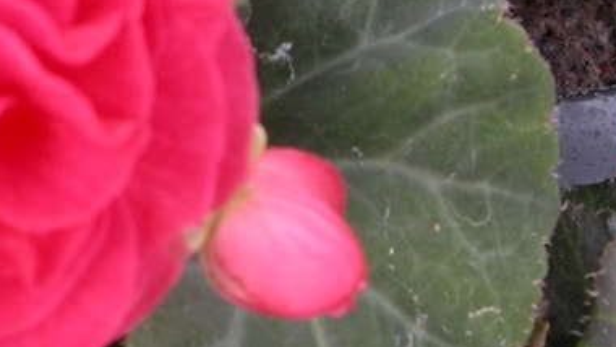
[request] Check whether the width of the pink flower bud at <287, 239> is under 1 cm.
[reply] no
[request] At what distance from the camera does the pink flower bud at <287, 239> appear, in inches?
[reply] It's 11.7 in away.
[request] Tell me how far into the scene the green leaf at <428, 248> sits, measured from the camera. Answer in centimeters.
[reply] Looks like 36.2 cm.
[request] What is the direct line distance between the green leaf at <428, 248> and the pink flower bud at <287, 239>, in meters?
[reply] My estimate is 0.070 m.
